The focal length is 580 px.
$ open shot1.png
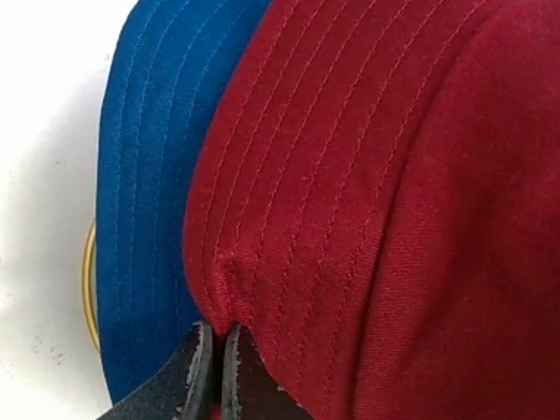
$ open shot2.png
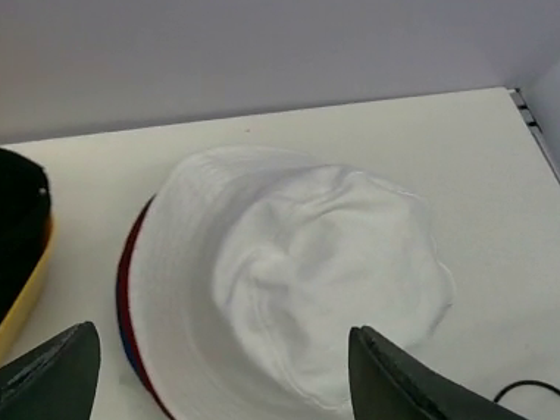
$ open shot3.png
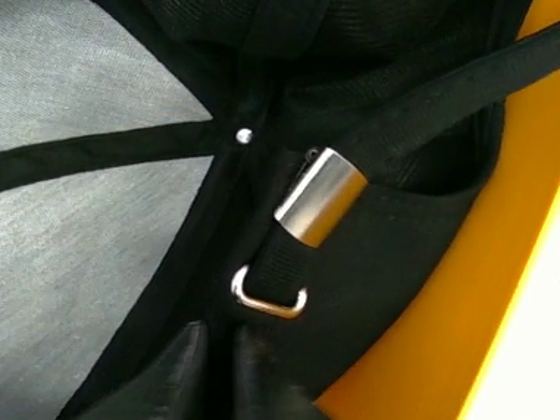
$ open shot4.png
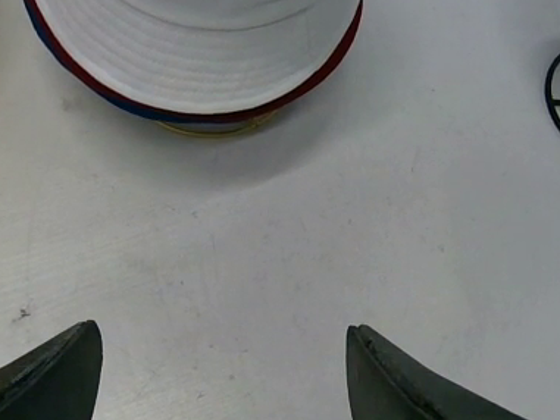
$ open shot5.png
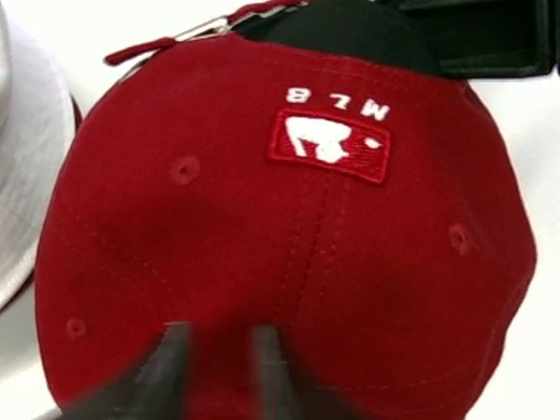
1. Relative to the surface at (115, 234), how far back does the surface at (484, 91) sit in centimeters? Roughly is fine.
34 cm
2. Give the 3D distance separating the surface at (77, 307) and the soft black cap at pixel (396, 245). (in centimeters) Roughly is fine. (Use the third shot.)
11 cm
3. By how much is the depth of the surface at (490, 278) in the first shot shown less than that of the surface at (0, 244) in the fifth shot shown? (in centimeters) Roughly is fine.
14 cm
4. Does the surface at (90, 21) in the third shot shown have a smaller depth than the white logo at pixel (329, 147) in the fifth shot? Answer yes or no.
No
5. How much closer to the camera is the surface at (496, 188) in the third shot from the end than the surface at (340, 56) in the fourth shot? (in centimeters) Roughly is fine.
25 cm
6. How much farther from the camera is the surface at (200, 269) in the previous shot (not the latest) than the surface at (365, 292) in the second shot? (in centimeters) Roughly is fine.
7 cm
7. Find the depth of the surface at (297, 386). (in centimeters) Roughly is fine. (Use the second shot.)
32 cm
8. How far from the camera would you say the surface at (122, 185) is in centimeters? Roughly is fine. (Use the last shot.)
16 cm
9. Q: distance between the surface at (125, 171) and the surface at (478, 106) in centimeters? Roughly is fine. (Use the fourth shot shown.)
30 cm
